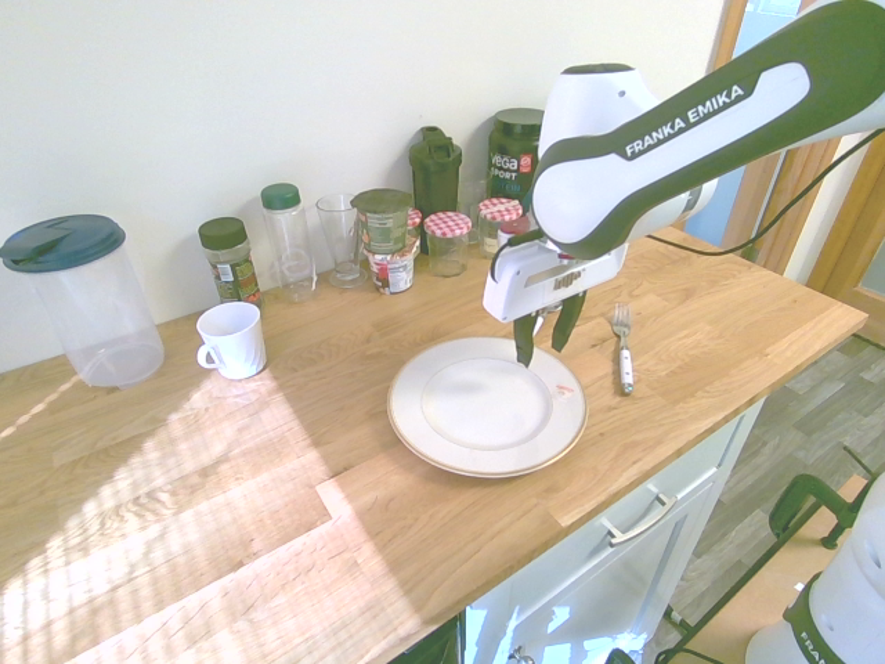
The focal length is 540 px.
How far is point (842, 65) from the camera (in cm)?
28.8
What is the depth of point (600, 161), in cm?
39.8
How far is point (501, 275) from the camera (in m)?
0.57
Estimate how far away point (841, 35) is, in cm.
28.6
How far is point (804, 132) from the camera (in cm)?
31.4
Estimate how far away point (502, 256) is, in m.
0.56
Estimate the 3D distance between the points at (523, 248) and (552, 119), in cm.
12.9
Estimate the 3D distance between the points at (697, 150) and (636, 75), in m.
0.17
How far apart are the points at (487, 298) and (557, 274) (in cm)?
8.6
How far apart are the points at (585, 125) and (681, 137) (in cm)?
15.6
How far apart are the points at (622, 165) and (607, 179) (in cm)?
1.4
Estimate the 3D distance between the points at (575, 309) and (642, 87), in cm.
27.5
